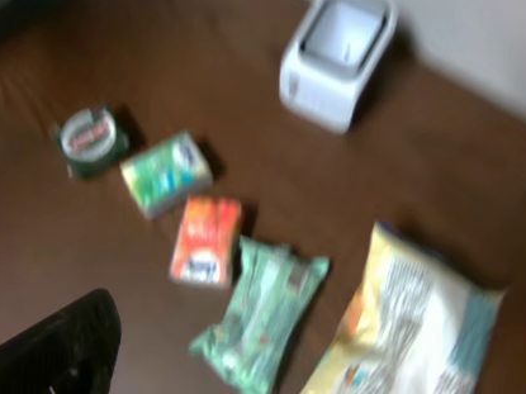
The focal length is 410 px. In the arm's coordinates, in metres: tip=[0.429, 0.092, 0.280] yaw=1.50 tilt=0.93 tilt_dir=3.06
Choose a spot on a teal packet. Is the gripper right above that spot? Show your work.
Teal packet: at (240, 345)
Spot straight below the gripper: (310, 370)
Gap right in the picture ≈ -0.056 m
Gap up in the picture ≈ 0.016 m
Picture right, in the arm's axes = (cos(yaw), sin(yaw)) = (cos(1.50), sin(1.50)) = (0.071, 0.997)
Picture up, in the arm's axes = (-sin(yaw), cos(yaw)) = (-0.997, 0.071)
Move = gap right × picture right + gap up × picture up = -0.056 × (0.071, 0.997) + 0.016 × (-0.997, 0.071) = (-0.020, -0.055) m
New position = tip + move = (0.429, 0.092) + (-0.020, -0.055) = (0.409, 0.037) m
Length of the move = √((-0.020)² + (-0.055)²) = 0.059 m
Lined up (within 0.02 m)? 0.059 ≥ 0.02, so no
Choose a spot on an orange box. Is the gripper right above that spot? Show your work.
Orange box: at (212, 216)
Spot straight below the gripper: (310, 370)
Gap right in the picture ≈ -0.091 m
Gap up in the picture ≈ 0.123 m
Picture right, in the arm's axes = (cos(yaw), sin(yaw)) = (cos(1.50), sin(1.50)) = (0.071, 0.997)
Picture up, in the arm's axes = (-sin(yaw), cos(yaw)) = (-0.997, 0.071)
Move = gap right × picture right + gap up × picture up = -0.091 × (0.071, 0.997) + 0.123 × (-0.997, 0.071) = (-0.129, -0.082) m
New position = tip + move = (0.429, 0.092) + (-0.129, -0.082) = (0.300, 0.010) m
Length of the move = √((-0.129)² + (-0.082)²) = 0.153 m
Lined up (within 0.02 m)? 0.153 ≥ 0.02, so no
